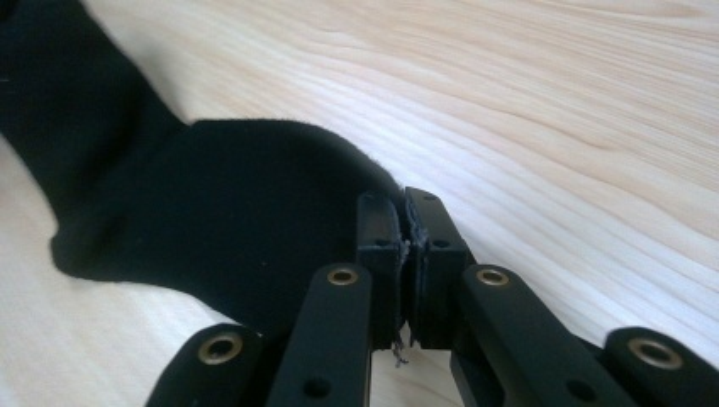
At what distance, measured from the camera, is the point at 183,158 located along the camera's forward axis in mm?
186

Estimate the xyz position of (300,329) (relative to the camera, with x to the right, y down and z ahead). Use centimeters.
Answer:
(-0.9, 2.0, 5.9)

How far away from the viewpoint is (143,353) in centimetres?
15.5

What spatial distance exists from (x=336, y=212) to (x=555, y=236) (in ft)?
0.289

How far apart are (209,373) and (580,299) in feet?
0.436

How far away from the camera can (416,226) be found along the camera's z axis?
87mm

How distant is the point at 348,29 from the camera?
0.218 metres

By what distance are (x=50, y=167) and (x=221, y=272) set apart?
0.385ft

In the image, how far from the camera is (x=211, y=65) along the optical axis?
22.6cm

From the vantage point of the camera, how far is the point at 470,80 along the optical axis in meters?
0.186

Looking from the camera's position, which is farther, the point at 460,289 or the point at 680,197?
the point at 680,197

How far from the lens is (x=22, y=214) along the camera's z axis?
0.649ft

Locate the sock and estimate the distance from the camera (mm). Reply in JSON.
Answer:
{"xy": [212, 204], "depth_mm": 173}

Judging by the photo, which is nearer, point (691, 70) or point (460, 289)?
point (460, 289)

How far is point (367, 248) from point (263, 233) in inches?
3.66

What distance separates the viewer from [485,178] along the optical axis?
6.39 inches

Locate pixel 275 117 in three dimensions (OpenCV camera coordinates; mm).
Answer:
(-44, -47, 199)

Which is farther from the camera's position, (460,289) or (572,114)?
(572,114)
